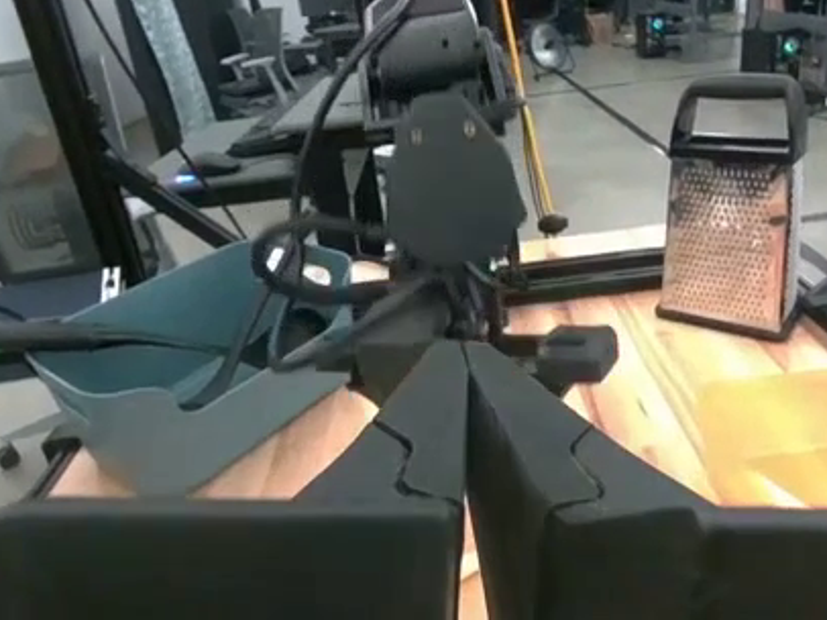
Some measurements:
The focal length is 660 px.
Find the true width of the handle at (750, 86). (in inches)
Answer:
~2.8 in.
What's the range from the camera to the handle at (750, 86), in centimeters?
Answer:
~59.2 cm.
